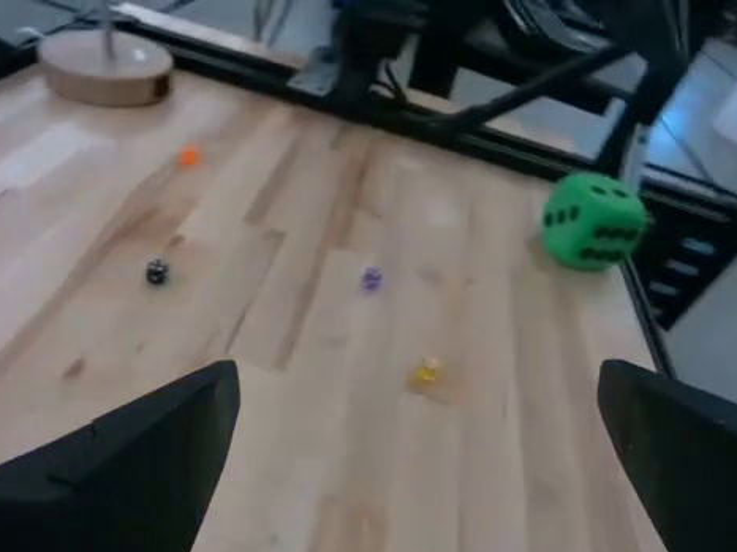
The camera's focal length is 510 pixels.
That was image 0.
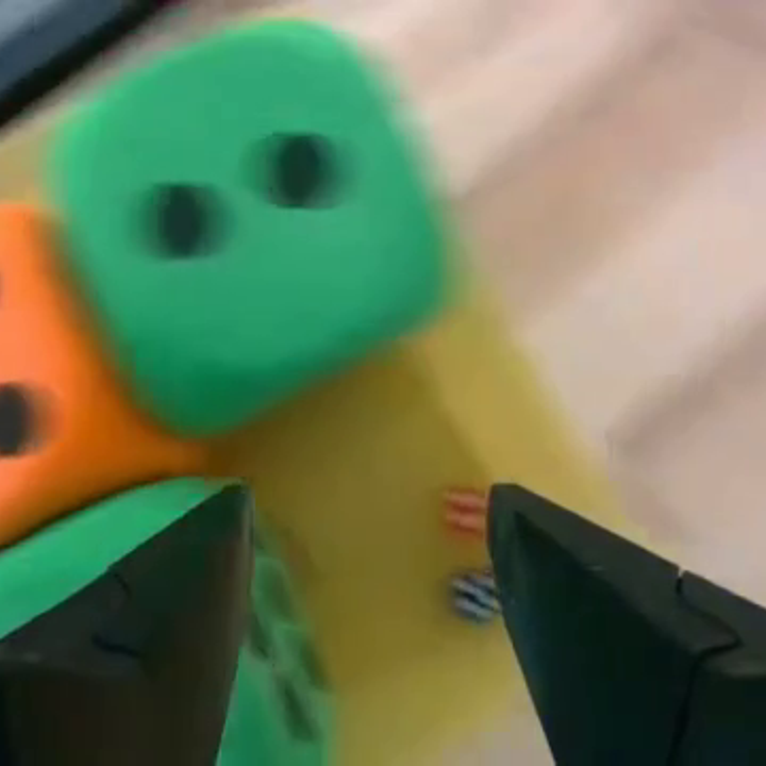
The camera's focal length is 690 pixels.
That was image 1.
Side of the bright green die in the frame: left.
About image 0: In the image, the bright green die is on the right.
